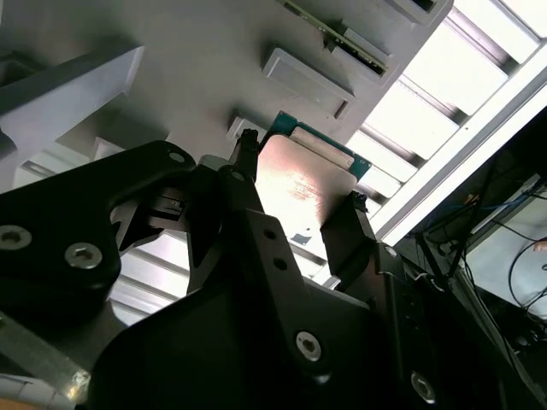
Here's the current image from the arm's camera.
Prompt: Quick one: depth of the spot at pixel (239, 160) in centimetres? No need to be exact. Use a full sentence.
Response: Along the camera's viewing axis, the spot at pixel (239, 160) is 12 centimeters out.

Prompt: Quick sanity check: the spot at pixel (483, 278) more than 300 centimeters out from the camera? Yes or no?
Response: no

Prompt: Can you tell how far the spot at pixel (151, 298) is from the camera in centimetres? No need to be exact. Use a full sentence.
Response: By my estimate, the spot at pixel (151, 298) is 34 centimeters from the camera.

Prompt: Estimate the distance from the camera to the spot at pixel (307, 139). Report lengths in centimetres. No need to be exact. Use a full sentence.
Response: The depth of the spot at pixel (307, 139) is 13 centimeters.

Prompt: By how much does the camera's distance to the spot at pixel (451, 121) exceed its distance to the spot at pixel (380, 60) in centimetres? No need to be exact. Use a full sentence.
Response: Behind the spot at pixel (380, 60), at a greater camera distance, sits the spot at pixel (451, 121), by 5 centimeters.

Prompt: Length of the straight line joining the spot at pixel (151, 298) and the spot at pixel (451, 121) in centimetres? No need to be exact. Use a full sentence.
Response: The segment joining the spot at pixel (151, 298) and the spot at pixel (451, 121) has a length of 31 centimeters.

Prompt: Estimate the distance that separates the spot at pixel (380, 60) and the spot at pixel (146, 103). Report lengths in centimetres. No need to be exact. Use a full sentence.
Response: The segment joining the spot at pixel (380, 60) and the spot at pixel (146, 103) has a length of 15 centimeters.

